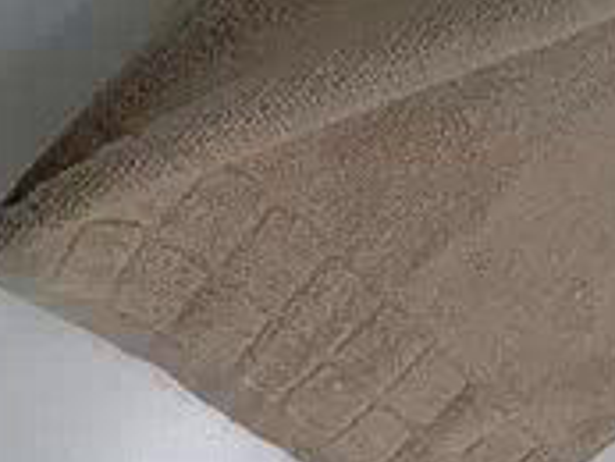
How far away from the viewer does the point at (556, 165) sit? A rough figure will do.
Looks like 269 mm.
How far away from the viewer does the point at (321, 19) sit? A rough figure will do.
Looks like 218 mm.
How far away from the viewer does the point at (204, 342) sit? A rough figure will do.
Looks like 248 mm.
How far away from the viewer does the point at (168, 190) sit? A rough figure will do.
Looks like 220 mm.
